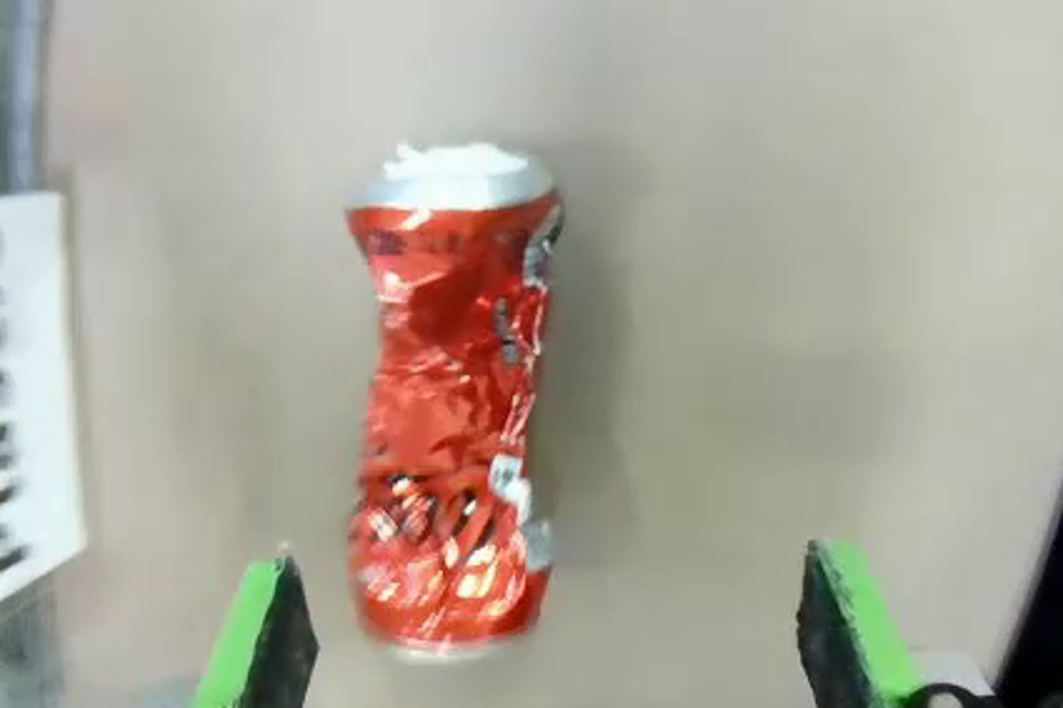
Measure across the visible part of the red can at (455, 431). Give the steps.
Real size ≈ 12.3 cm
Edges: (455, 146), (455, 651)
Size in pixels = 651 − 146 = 505 px
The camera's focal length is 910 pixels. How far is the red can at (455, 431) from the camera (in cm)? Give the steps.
Depth = focal length × real size ÷ size in pixels = 910 × 12.3 ÷ 505 = 22.2 cm
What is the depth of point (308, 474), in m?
0.258
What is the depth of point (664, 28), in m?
0.231
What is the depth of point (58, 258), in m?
0.231
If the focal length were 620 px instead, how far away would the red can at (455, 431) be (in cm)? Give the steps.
Depth = focal length × real size ÷ size in pixels = 620 × 12.3 ÷ 505 = 15.1 cm
